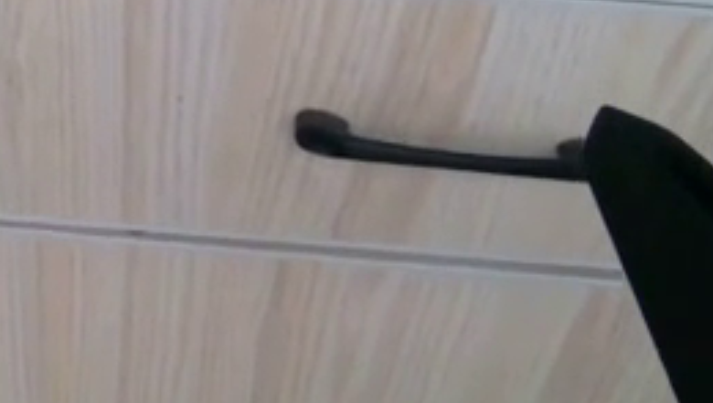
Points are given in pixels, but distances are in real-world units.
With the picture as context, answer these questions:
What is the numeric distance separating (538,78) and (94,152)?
0.181 meters

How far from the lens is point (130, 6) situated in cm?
32.6

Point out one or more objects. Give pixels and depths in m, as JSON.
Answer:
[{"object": "drawer fronts", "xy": [130, 100], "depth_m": 0.354}]

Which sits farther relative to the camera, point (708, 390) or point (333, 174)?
point (333, 174)

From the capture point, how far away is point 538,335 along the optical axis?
0.466 m

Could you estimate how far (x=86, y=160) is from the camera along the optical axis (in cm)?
37.2

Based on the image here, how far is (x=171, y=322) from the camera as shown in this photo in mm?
439

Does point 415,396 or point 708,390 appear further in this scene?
point 415,396

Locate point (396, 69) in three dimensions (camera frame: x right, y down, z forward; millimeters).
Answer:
(14, -51, 357)

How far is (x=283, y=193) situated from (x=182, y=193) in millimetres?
44

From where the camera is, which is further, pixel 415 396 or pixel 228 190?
pixel 415 396

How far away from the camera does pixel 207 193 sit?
390 mm

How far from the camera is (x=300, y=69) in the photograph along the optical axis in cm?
35.2

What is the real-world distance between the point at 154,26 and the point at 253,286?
146mm

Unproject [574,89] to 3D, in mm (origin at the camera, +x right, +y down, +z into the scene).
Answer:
(82, -44, 372)

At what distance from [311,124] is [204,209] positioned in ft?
0.232

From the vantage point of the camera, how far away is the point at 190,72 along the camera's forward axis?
0.348m

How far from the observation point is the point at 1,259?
0.403 meters
